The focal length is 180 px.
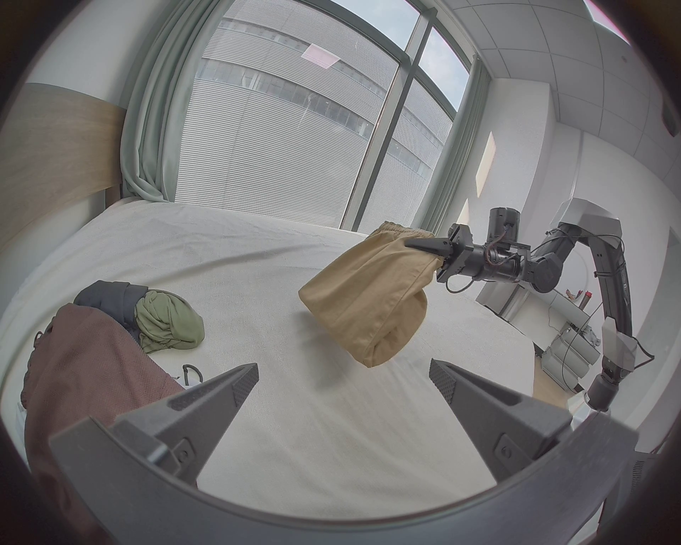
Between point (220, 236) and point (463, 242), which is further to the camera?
point (220, 236)

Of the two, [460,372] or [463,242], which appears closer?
[460,372]

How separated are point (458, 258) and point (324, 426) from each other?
0.309m

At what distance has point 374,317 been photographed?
238 millimetres

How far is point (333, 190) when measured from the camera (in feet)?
4.571

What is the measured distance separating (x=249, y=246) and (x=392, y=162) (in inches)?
54.29

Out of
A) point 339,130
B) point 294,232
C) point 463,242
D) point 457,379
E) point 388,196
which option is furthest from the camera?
point 388,196

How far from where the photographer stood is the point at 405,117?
121.0cm

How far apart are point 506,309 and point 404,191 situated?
1966 mm

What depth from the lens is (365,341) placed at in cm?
23.5

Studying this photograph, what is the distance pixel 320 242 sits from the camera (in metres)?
0.938

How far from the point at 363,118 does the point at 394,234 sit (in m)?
1.441

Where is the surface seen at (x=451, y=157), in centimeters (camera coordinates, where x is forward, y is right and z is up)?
(150.8, 114.1, 118.4)

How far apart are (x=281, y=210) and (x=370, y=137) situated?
0.937 meters

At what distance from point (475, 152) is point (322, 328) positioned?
248.0 cm

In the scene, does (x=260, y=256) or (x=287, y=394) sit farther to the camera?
(x=260, y=256)

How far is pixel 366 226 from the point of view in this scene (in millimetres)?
1588

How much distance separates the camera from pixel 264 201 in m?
1.160

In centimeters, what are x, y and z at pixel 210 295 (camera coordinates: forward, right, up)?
(34.4, -27.8, -4.9)

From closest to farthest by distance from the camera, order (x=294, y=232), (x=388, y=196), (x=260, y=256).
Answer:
1. (x=260, y=256)
2. (x=294, y=232)
3. (x=388, y=196)

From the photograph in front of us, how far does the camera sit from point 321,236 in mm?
1057

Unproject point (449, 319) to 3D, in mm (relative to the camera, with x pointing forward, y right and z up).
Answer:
(624, 414, -178)

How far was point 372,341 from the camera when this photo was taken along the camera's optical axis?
9.09 inches
